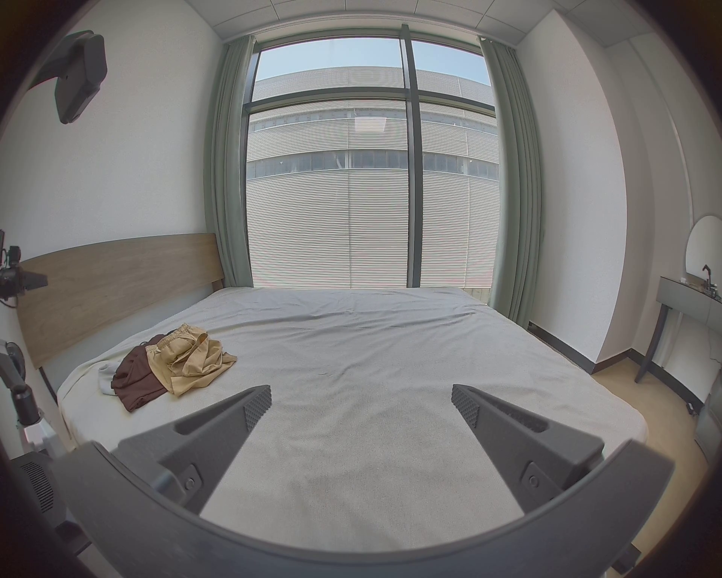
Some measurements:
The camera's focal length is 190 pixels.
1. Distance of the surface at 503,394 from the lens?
The camera is 1.3 feet from the surface at 503,394.
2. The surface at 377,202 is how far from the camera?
About 4.9 feet.
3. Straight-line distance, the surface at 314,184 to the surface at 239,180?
It comes to 2.0 feet.
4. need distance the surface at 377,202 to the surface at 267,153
Just about 3.4 feet.
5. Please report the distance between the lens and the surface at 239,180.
That's 4.2 feet.
